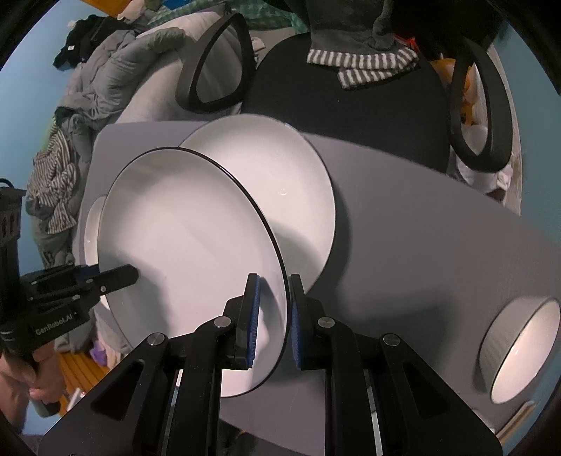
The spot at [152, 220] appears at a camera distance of 5 in.
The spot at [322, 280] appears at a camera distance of 7 in.
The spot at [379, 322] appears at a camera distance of 6 in.
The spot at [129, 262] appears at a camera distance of 5 in.
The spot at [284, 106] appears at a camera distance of 16 in.
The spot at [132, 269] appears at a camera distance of 5 in.
